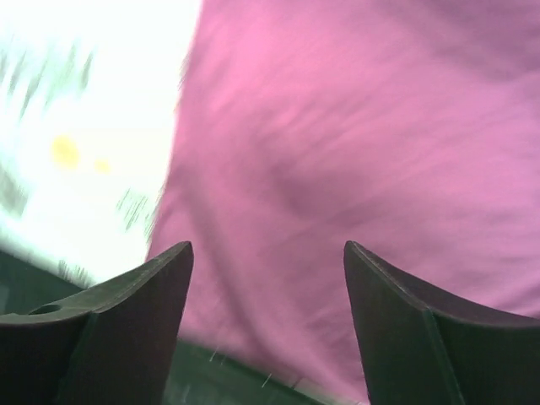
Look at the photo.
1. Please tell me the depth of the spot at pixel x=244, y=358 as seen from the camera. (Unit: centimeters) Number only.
30.3
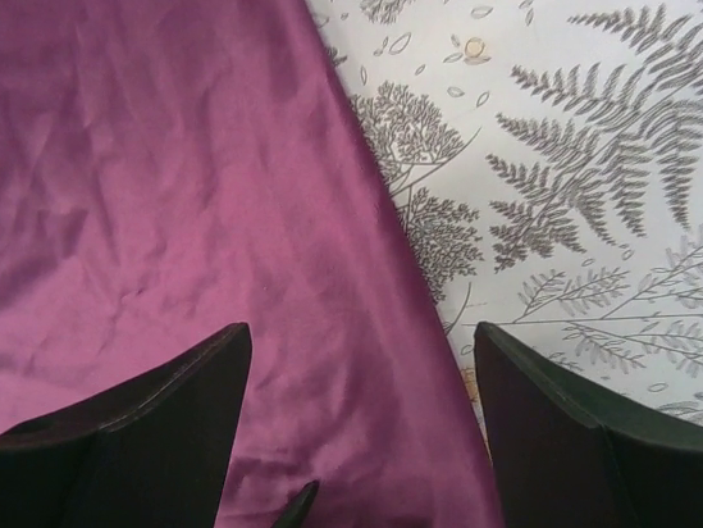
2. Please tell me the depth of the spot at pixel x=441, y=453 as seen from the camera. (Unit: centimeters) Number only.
27.0
